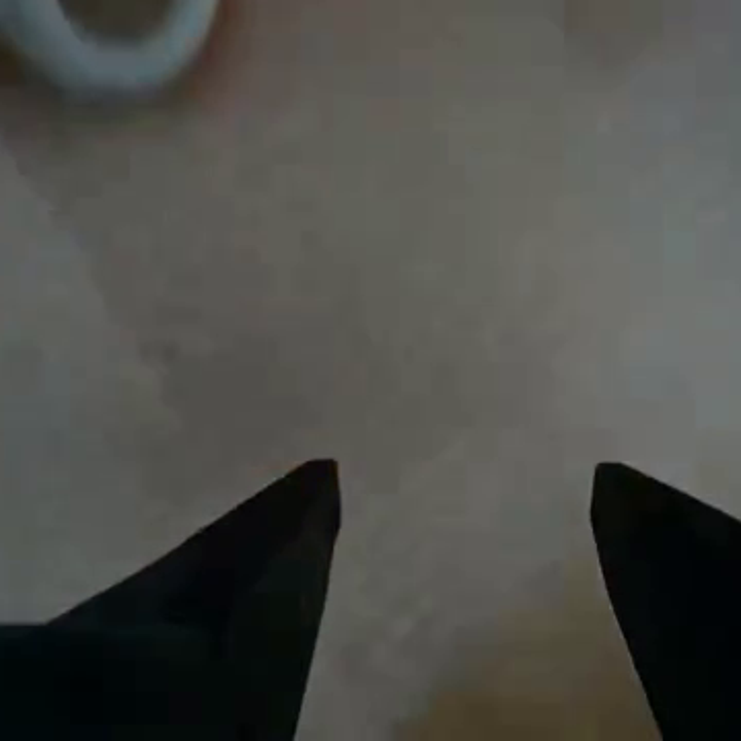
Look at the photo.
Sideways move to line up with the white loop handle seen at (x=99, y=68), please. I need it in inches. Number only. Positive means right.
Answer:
-2.9
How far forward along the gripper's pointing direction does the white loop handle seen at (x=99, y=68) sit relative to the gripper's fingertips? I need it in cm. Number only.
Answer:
5.5
